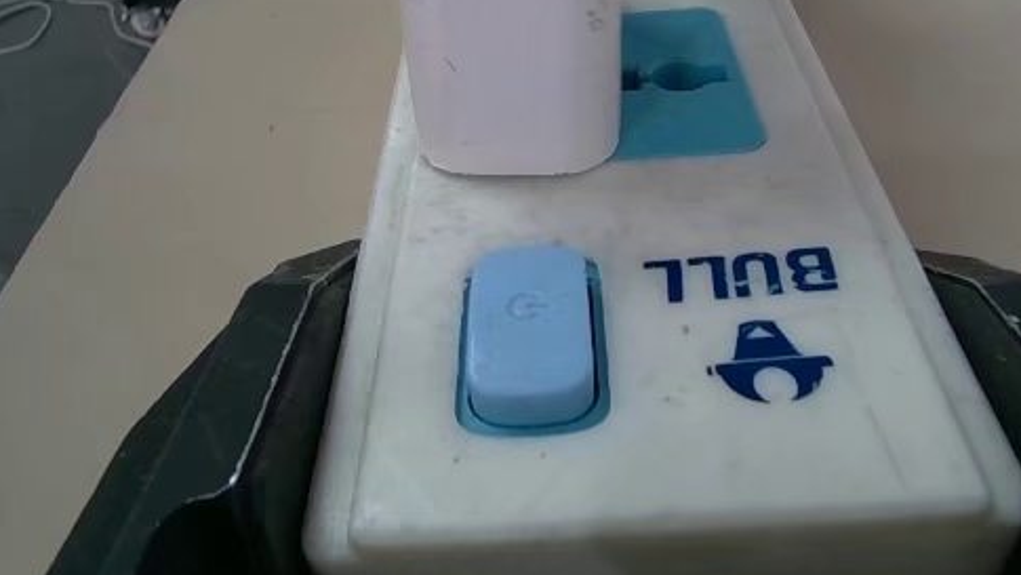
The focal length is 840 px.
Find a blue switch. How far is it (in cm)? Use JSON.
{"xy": [529, 363], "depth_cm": 6.7}
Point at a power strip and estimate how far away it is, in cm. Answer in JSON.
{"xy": [794, 430], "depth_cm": 6.5}
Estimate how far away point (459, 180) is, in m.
0.089
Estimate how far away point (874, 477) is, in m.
0.062
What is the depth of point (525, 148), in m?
0.087
